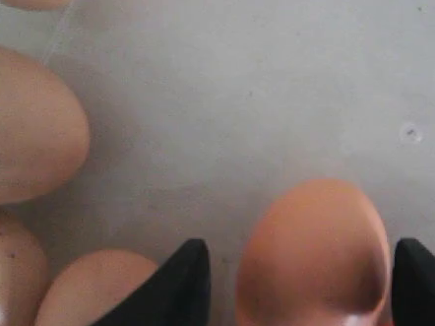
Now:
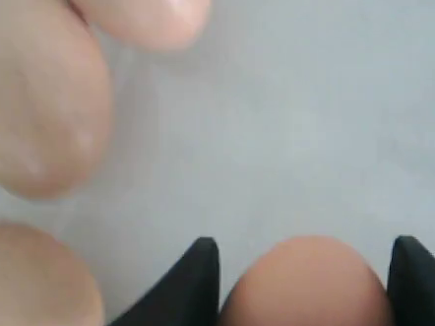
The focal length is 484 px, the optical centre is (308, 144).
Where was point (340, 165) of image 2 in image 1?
[350, 46]
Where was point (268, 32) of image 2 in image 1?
out of view
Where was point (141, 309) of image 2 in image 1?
on the gripper
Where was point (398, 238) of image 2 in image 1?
on the gripper
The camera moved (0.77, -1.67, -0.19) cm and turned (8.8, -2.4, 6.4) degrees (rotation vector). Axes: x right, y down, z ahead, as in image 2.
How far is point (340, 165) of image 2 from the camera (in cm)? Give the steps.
Same point in image 1: (350, 46)
Lens distortion: small
With the camera's turn undone = (350, 46) rotated by (-8.8, 2.4, -6.4) degrees = (363, 116)
Parallax in y = 116 - 165 = -49 px
Pixels from centre = 116 - 144 = -28 px
Depth = (focal length · move down - pixels from centre · move ahead) / parallax = (484 · (-1.67) - (-28) · (-0.19)) / (-49) = (-808.28 - 5.32) / (-49) = -813.6 / (-49) = 16.6 cm
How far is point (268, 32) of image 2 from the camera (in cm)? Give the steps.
Same point in image 1: out of view, so can't triangulate
Depth by eye ≈ 16.6 cm
